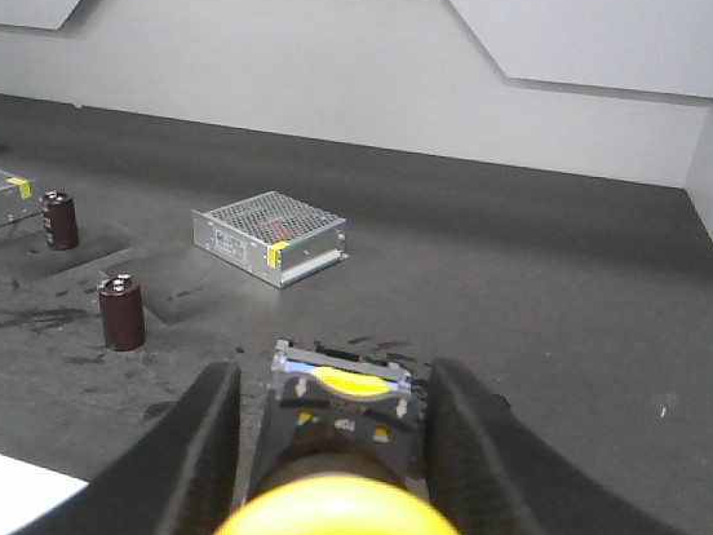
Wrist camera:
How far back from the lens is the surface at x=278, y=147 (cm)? 95.7 cm or so.
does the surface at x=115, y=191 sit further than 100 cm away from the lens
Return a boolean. False
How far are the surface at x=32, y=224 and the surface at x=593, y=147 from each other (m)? I'd say 0.727 m.
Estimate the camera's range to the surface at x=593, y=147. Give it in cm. 91.2 cm or so.
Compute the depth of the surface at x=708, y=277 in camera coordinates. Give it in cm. About 65.7 cm.
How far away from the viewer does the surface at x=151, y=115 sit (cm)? It's roughly 108.0 cm from the lens.
